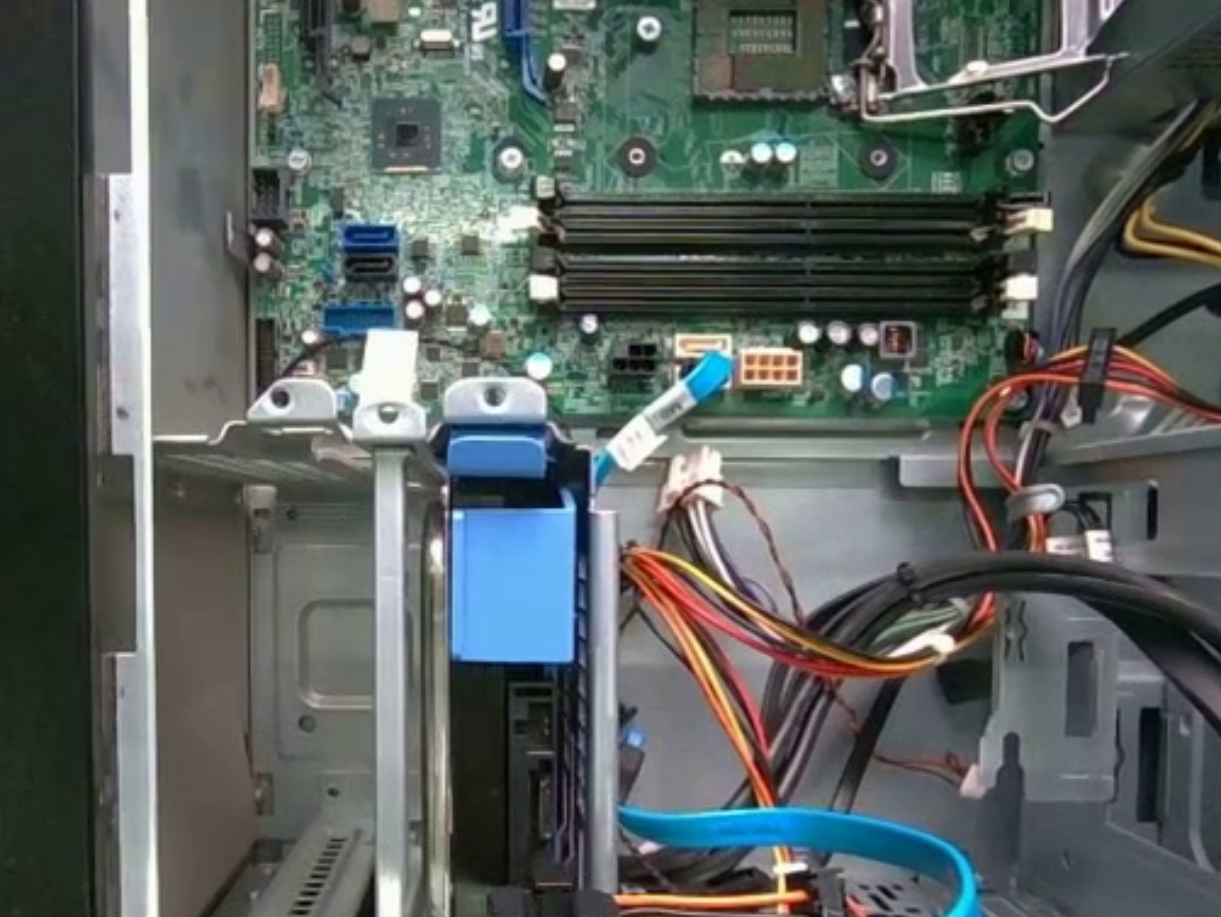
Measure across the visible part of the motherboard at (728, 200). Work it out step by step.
Physical size ≈ 23.6 cm
Opposite edges: (251, 200), (1039, 200)
Apparent size = 1039 − 251 = 788 px
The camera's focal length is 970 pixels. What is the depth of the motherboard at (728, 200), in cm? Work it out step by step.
Distance = focal length × physical size ÷ apparent size = 970 × 23.6 ÷ 788 = 29.1 cm
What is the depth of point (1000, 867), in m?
0.32
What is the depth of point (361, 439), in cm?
16.2
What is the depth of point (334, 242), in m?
0.30
